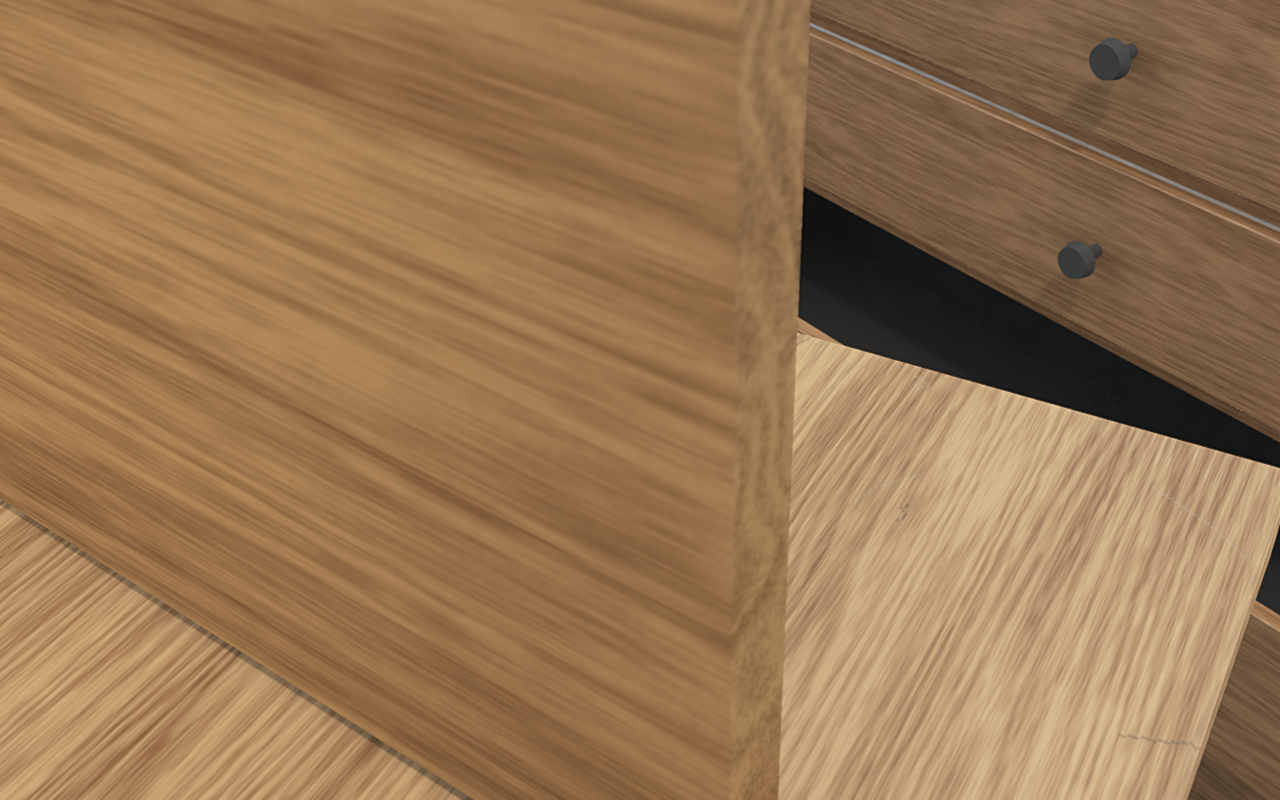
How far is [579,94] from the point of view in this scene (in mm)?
175

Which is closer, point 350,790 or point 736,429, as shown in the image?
point 736,429

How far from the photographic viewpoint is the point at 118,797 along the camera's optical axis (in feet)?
0.95

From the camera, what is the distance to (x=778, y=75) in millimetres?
166

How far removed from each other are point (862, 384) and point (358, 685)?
0.16 metres

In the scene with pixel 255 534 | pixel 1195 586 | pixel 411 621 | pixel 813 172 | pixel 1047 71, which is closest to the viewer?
pixel 411 621

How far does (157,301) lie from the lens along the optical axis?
0.858 ft

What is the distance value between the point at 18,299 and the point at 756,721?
0.547 ft

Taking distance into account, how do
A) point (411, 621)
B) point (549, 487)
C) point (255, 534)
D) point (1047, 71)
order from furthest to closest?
point (1047, 71), point (255, 534), point (411, 621), point (549, 487)

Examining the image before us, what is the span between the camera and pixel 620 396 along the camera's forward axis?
0.649 ft

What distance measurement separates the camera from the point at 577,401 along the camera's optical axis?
0.20 m

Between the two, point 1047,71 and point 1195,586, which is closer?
point 1195,586

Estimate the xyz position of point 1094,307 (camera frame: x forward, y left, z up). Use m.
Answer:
(1.115, -0.330, 0.067)

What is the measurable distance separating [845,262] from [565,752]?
1.27 m

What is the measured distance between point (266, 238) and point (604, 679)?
8.4 centimetres

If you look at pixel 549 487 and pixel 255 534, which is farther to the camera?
pixel 255 534

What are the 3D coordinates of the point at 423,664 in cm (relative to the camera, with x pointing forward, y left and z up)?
(26.8, 3.8, -4.6)

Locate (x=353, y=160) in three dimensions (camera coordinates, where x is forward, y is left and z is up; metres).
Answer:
(0.208, 0.039, 0.032)

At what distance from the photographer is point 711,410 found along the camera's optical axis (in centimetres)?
18.8

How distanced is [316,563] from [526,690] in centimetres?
4.9

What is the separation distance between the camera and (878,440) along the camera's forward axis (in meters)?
0.37

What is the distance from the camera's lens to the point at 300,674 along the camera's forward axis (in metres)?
0.30

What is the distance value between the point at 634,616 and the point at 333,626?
84 millimetres
